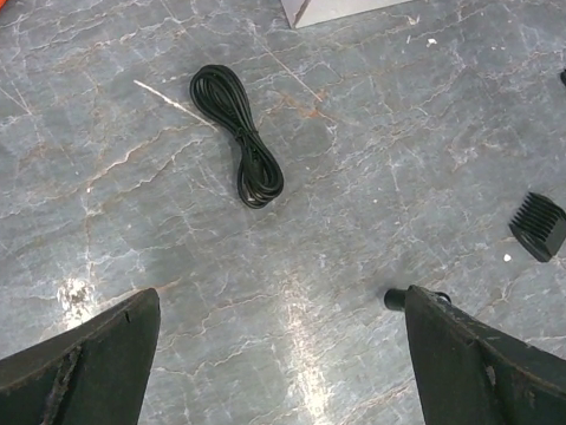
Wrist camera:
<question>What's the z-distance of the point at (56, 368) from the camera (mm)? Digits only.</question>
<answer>85</answer>
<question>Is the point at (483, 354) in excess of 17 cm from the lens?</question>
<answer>no</answer>
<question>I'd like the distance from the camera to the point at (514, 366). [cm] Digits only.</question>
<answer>8.6</answer>
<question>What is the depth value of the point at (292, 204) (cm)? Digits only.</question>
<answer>36.4</answer>
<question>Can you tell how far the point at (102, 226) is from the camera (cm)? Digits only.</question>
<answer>32.6</answer>
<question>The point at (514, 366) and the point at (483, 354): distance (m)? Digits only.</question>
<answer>0.009</answer>
